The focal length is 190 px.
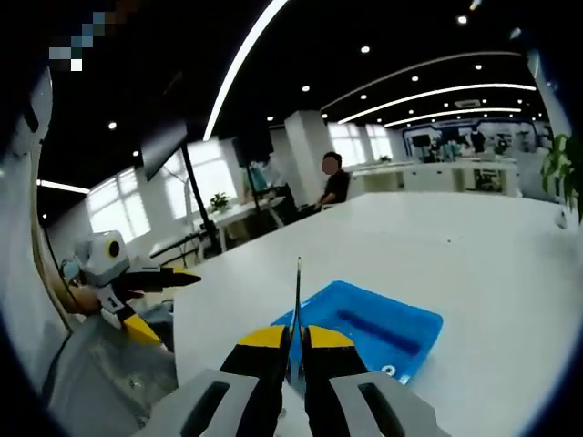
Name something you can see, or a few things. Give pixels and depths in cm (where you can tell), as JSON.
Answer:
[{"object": "tweezers", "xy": [298, 291]}, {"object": "container", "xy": [364, 330], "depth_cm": 21.9}]

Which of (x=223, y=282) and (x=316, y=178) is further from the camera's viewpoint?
(x=316, y=178)

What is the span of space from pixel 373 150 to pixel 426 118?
84.15 inches

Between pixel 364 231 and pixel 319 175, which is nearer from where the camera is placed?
pixel 364 231

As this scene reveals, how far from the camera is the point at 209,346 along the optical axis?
25.7 centimetres

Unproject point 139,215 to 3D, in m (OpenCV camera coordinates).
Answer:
(-3.367, -0.390, 3.175)

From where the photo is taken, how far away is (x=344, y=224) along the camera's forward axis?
26.77 inches

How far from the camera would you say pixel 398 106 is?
399.6cm

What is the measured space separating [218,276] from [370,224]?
1.692ft

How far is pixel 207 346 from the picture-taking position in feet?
0.843

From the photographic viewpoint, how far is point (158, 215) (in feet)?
11.150

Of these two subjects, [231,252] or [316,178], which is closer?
[231,252]

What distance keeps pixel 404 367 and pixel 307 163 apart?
415.1 centimetres

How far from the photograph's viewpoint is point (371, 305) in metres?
0.220

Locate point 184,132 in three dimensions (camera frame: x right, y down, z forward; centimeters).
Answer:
(-43.7, -40.1, 59.5)

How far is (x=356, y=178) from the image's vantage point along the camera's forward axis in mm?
2873

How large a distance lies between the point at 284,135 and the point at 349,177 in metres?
3.088

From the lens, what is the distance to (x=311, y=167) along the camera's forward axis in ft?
12.819
